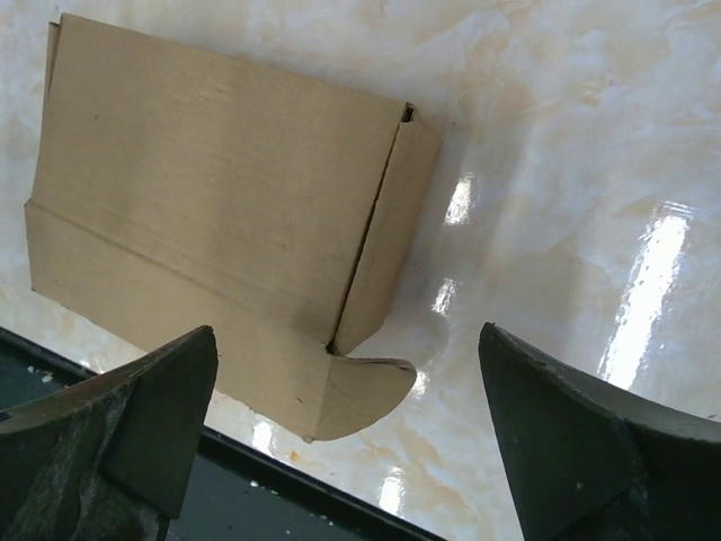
Q1. Is the gripper to the left of the box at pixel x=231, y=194 in the image?
[A] No
[B] Yes
A1. [A] No

Q2. How far does the hand have to reach forward to get level with the box?
[A] 5.5 centimeters
[B] 11.5 centimeters
[C] 23.8 centimeters
[D] 2.7 centimeters
A2. [A] 5.5 centimeters

